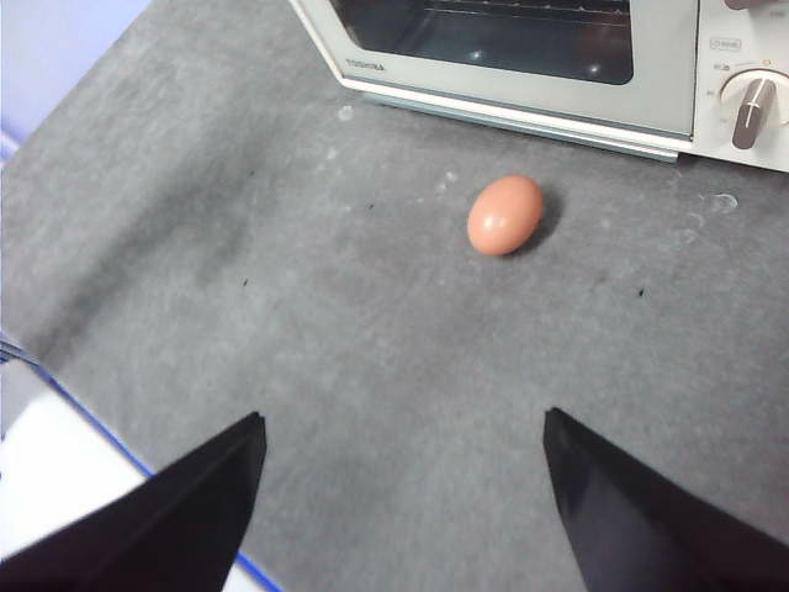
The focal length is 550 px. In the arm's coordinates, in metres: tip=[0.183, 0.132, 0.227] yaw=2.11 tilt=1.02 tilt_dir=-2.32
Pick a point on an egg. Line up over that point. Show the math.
Egg: pixel (506, 212)
Spot straight below the gripper: (568, 563)
Offset right in the picture ~ -0.001 m
Offset up in the picture ~ 0.197 m
Picture right, in the arm's axes = (cos(yaw), sin(yaw)) = (cos(2.11), sin(2.11)) = (-0.513, 0.858)
Picture up, in the arm's axes = (-sin(yaw), cos(yaw)) = (-0.858, -0.513)
Move = offset right * picture right + offset up * picture up = -0.001 * (-0.513, 0.858) + 0.197 * (-0.858, -0.513) = (-0.169, -0.102) m
Goal = tip + move = (0.183, 0.132) + (-0.169, -0.102) = (0.014, 0.030) m
Length of the move = sqrt((-0.169)**2 + (-0.102)**2) = 0.197 m
Lined up to begin with (within 0.02 m)? 0.197 >= 0.02, so no
